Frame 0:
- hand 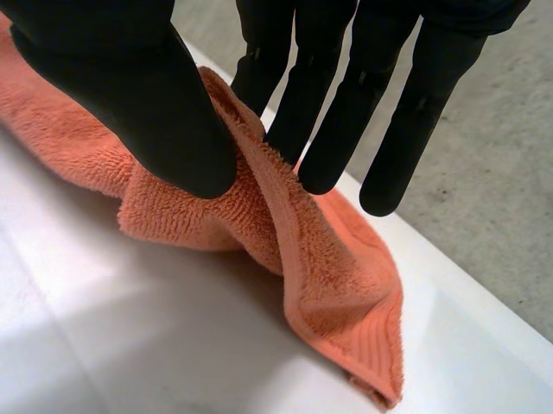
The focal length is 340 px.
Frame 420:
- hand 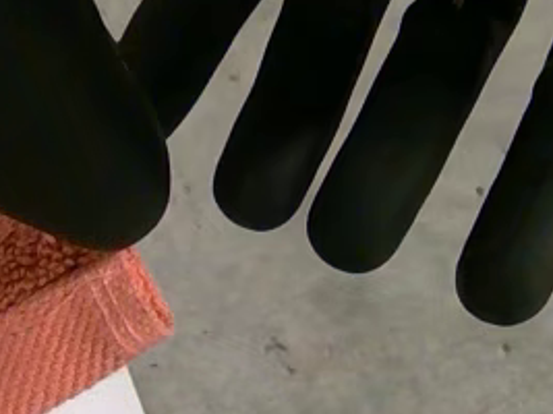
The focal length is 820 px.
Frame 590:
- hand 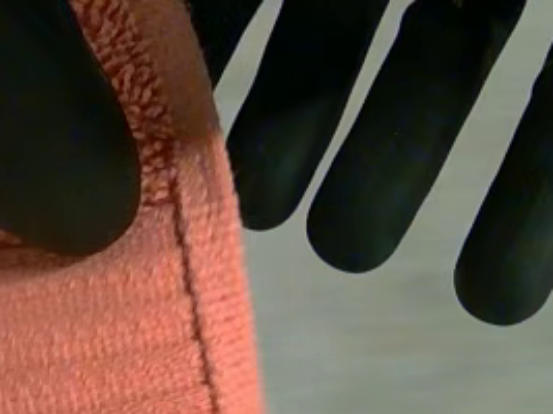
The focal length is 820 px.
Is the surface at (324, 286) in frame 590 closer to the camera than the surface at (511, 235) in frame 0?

no

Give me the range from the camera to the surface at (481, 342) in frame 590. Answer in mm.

590 mm

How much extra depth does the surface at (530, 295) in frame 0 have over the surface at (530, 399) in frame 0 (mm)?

184 mm

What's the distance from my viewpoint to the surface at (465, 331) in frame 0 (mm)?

356 mm

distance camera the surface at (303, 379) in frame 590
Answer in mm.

637 mm

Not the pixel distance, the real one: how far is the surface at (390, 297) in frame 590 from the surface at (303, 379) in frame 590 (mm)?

97 mm

